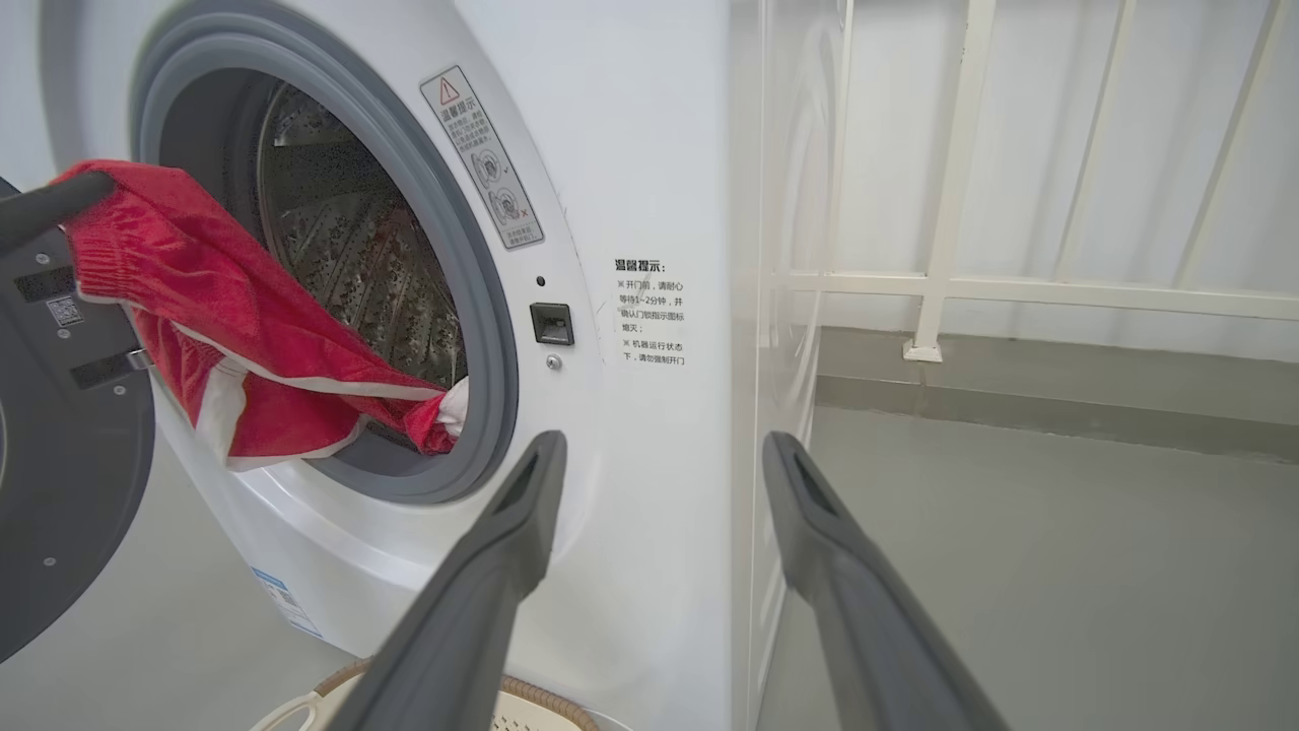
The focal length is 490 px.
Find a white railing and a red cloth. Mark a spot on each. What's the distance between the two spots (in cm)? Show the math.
White railing: pixel (936, 285), depth ≈ 91.5 cm
Red cloth: pixel (277, 377), depth ≈ 29.4 cm
Offset across the image ≈ 79.0 cm
Depth offset = 91.5 − 29.4 = 62.1 cm
Distance = √(offset across the image² + depth offset²) = √(79.0² + 62.1²) = 100.5 cm
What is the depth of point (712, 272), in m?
0.189
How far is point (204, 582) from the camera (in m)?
0.731
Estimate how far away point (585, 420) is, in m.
0.271
